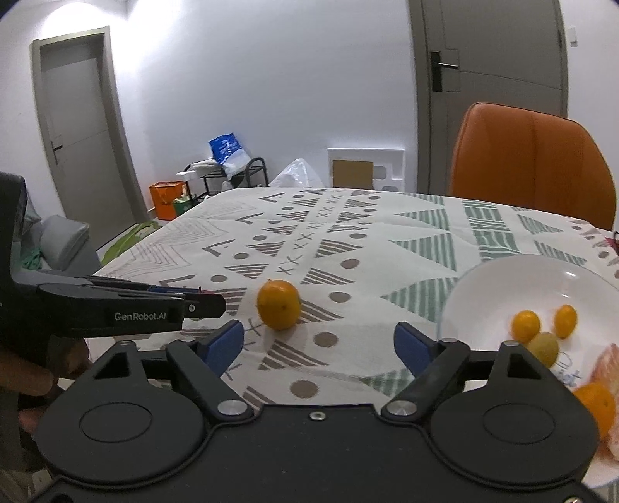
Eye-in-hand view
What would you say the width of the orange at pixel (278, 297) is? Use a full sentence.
The orange at pixel (278, 297) has a width of 3.4cm.
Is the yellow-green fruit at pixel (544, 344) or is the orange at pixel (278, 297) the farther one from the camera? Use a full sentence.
Of the yellow-green fruit at pixel (544, 344) and the orange at pixel (278, 297), the one with the larger depth is the orange.
